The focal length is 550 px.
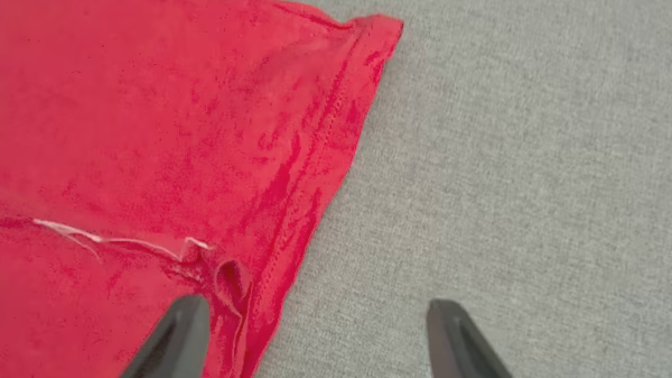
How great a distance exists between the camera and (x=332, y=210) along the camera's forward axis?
225 mm

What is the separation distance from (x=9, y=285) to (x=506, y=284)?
191mm

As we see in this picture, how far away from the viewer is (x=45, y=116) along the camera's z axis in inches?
8.86

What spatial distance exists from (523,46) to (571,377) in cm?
15.8

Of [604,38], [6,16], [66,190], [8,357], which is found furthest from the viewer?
[604,38]

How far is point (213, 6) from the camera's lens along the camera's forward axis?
0.853 ft

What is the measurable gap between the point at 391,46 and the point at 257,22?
62mm

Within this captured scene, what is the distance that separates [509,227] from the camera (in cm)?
23.3

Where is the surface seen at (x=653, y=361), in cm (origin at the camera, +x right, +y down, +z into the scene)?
(12.5, 6.8, 21.7)

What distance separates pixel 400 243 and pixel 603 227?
3.50 inches

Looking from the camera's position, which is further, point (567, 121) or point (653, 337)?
point (567, 121)

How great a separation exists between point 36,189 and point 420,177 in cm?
15.6

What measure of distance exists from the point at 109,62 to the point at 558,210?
203mm

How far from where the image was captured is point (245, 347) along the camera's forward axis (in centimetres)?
19.4

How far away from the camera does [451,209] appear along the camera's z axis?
23.3 centimetres

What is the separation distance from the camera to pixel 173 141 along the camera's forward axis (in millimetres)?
227

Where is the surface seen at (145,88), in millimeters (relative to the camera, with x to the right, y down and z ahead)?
(-82, -43, 237)

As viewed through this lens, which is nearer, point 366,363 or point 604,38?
point 366,363

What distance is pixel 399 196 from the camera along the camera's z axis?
0.763ft

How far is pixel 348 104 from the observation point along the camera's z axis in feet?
0.775

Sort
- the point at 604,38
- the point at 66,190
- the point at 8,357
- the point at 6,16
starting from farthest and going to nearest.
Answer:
the point at 604,38 > the point at 6,16 > the point at 66,190 > the point at 8,357

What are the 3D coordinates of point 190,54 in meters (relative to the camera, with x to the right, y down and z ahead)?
(-0.064, -0.059, 0.248)

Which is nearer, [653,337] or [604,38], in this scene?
[653,337]
